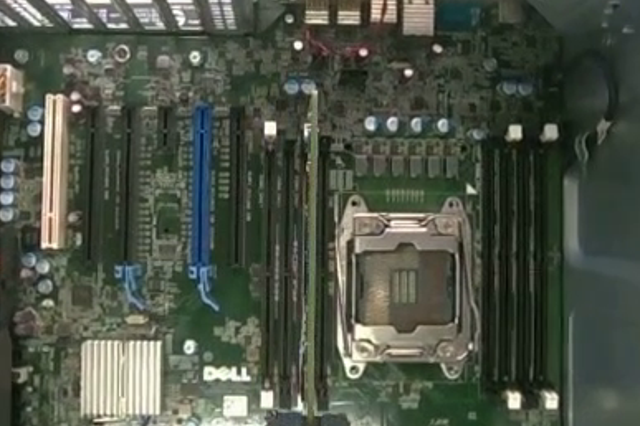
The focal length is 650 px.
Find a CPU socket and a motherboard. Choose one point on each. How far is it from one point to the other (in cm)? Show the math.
CPU socket: at (404, 263), depth ≈ 36.9 cm
Motherboard: at (301, 217), depth ≈ 37.1 cm
Gap in the image plane ≈ 6.4 cm
Depth gap = 37.1 - 36.9 = 0.2 cm
Straight-line distance = √(gap in the image plane² + depth gap²) = √(6.4² + 0.2²) = 6.4 cm
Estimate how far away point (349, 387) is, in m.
0.368
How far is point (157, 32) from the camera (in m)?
0.374
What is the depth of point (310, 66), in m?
0.376
